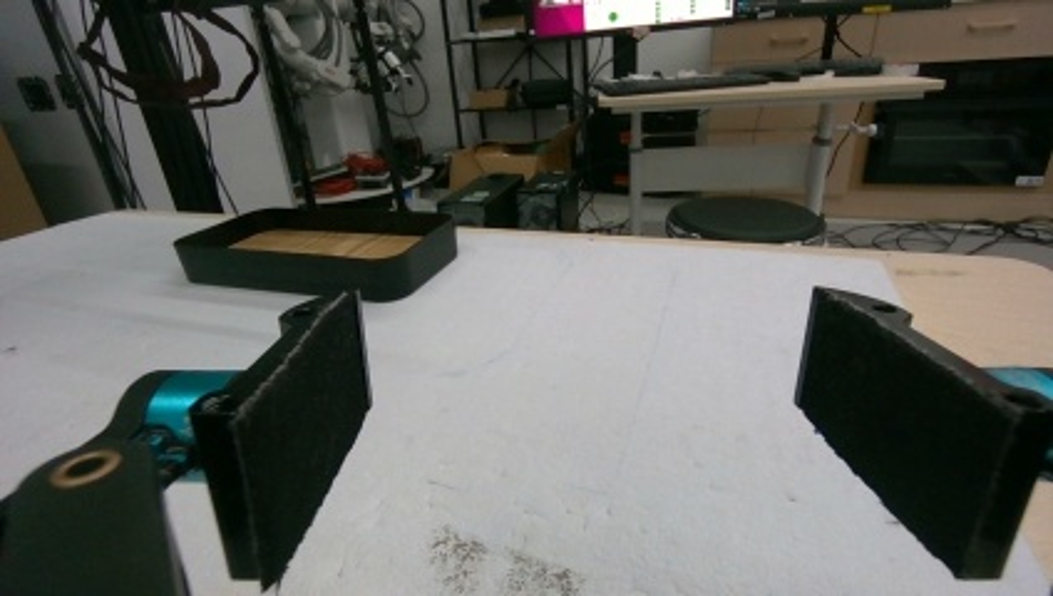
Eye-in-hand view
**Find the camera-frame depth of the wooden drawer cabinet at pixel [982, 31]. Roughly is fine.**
1844 mm

